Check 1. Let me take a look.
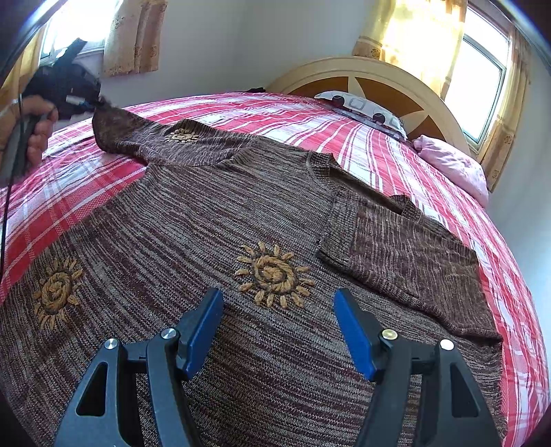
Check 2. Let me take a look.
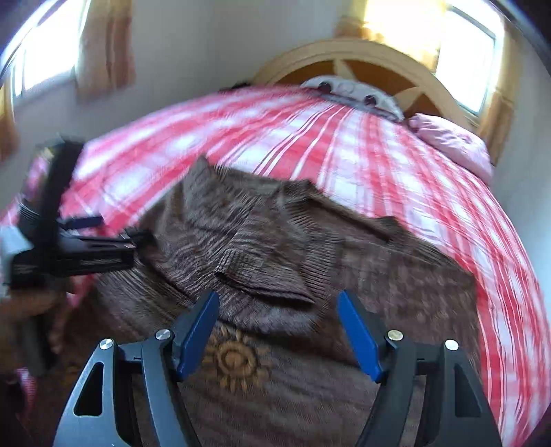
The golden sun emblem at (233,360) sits 5.7in from the camera.
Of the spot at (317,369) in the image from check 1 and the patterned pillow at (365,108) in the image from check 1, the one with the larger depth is the patterned pillow at (365,108) in the image from check 1.
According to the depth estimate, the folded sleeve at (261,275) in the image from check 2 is 7.9in from the camera.
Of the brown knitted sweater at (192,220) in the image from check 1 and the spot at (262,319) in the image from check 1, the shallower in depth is the spot at (262,319) in the image from check 1.
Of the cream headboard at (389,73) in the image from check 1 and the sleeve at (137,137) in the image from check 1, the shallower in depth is the sleeve.
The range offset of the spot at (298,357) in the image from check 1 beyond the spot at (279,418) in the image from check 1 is 1.1in.
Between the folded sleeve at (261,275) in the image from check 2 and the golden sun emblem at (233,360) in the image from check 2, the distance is 3.3in.
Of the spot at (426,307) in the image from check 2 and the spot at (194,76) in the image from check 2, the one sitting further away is the spot at (194,76) in the image from check 2.
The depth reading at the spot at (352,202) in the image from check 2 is 12.3in.
